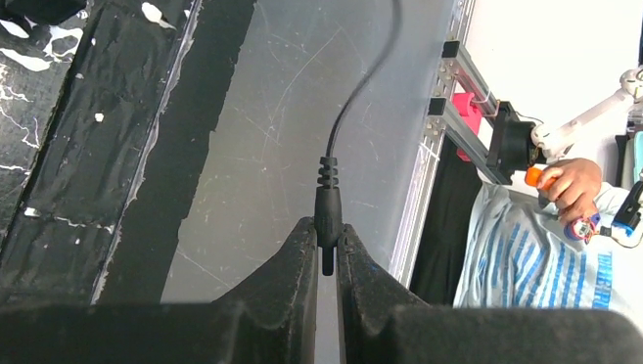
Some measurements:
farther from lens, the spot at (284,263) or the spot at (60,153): The spot at (60,153)
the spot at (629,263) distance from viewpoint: 875 millimetres
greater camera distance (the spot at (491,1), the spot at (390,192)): The spot at (491,1)
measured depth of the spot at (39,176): 283 millimetres
